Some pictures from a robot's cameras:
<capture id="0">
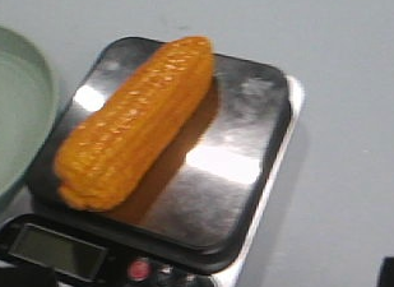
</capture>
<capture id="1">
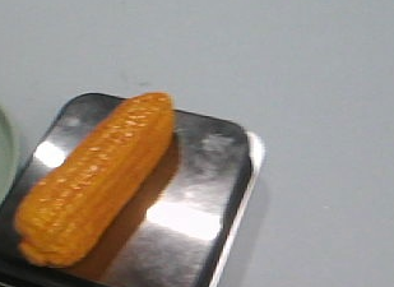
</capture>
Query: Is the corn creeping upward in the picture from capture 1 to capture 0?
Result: Yes.
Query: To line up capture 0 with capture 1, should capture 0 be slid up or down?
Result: Down.
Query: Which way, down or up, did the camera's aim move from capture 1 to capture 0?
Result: Down.
